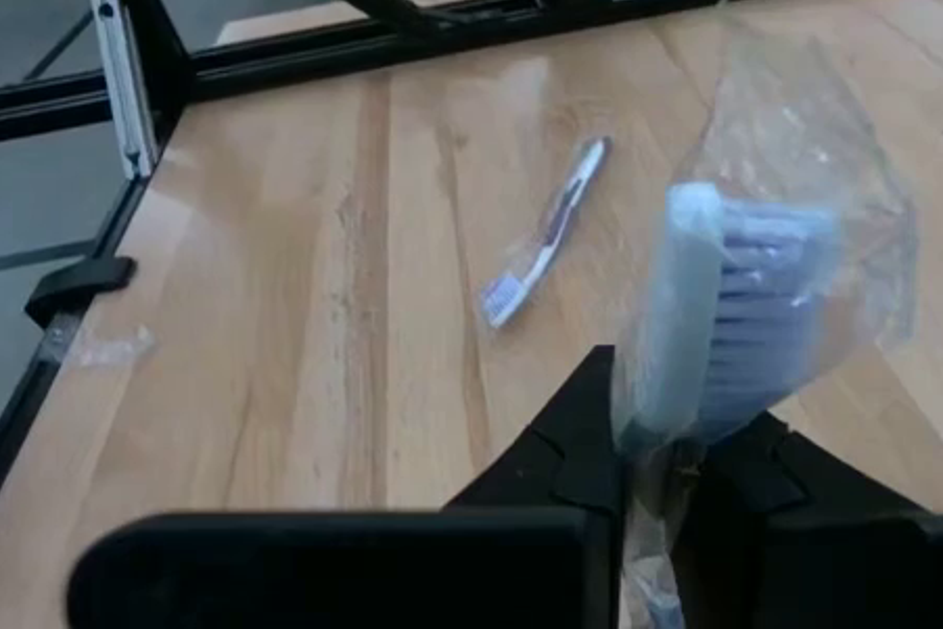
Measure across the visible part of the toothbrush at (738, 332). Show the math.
Actual size ≈ 1.9 cm
Opposite edges: (645, 311), (814, 350)
Size in pixels = √((814 - 645)² + (350 - 311)²) = 173 px
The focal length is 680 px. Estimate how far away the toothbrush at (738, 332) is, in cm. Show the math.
Distance from the camera = focal length × actual size / size in pixels = 680 × 1.9 / 173 = 7.5 cm
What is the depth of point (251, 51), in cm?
61.9
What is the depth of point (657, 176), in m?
0.438
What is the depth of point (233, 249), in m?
0.432
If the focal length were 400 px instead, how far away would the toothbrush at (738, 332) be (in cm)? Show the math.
Distance from the camera = focal length × actual size / size in pixels = 400 × 1.9 / 173 = 4.4 cm
